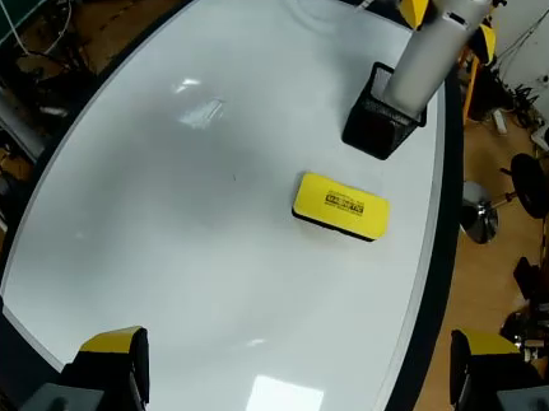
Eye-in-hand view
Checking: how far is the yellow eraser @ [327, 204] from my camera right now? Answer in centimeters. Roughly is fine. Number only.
30
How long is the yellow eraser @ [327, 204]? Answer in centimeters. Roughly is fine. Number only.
11
